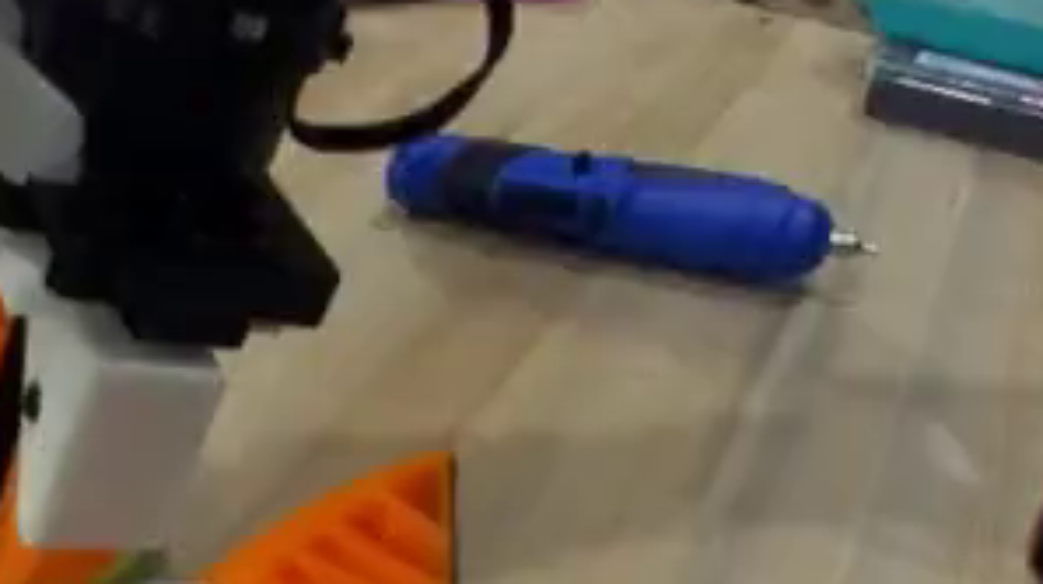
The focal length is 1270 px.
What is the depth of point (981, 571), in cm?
44.8
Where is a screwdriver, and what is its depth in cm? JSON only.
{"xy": [663, 215], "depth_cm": 56.8}
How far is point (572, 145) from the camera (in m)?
0.700
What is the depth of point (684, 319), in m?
0.564
